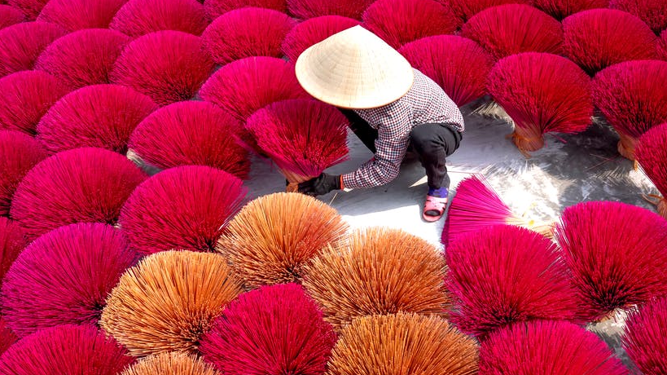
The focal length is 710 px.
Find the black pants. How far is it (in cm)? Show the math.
Position in the image: (420, 144)
Edges: (342, 112), (448, 155)
Span in the image = sqrt((448 - 342)^2 + (155 - 112)^2) = 114 px
Physical span: about 40.1 cm
Distance = focal length * physical span / span in the image = 710 * 40.1 / 114 = 249.7 cm
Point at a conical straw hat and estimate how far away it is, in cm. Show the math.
Position in the image: (353, 71)
Edges: (295, 65), (412, 76)
Span in the image = sqrt((412 - 295)^2 + (76 - 65)^2) = 118 px
Physical span: about 39.3 cm
Distance = focal length * physical span / span in the image = 710 * 39.3 / 118 = 236.5 cm
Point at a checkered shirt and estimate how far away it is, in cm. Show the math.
Position in the image: (400, 130)
Edges: (348, 188), (440, 86)
Span in the image = sqrt((440 - 348)^2 + (188 - 86)^2) = 137 px
Physical span: about 48.3 cm
Distance = focal length * physical span / span in the image = 710 * 48.3 / 137 = 250.3 cm
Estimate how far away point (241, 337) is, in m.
1.883
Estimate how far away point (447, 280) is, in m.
2.038
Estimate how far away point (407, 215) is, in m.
2.575
